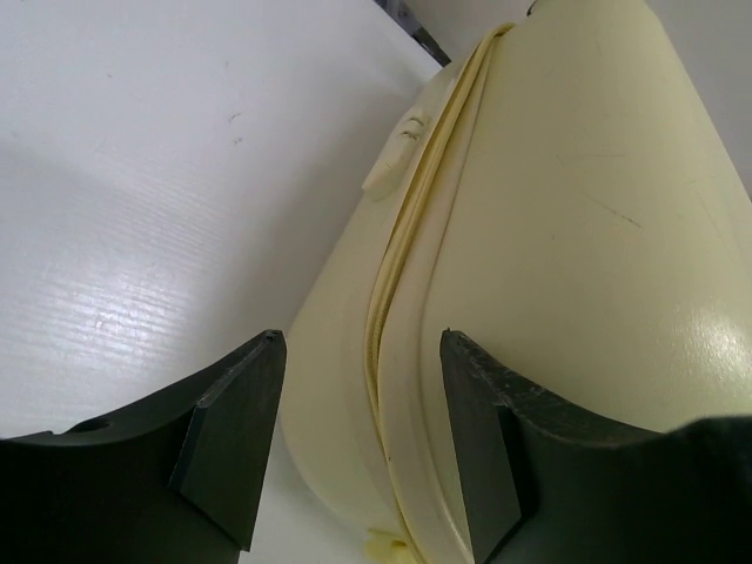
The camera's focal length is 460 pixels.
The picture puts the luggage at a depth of seventeen centimetres.
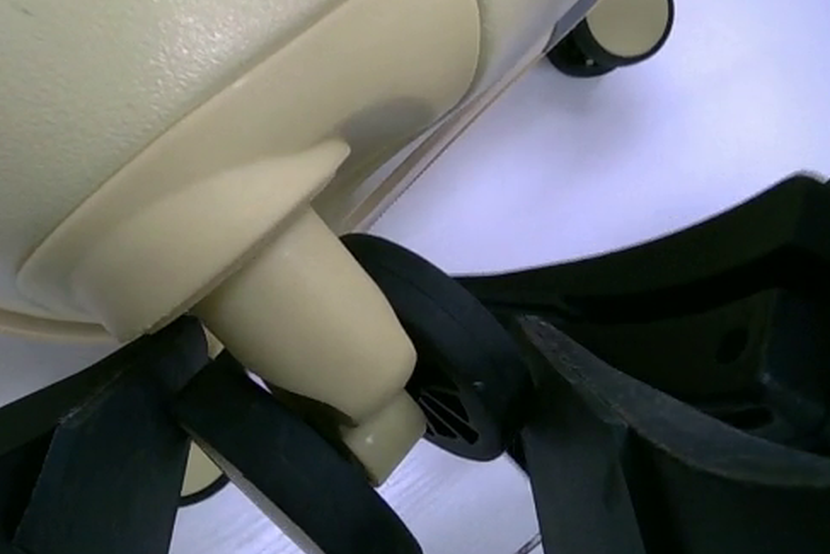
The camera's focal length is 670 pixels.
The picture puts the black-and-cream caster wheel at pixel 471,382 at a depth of twelve centimetres.
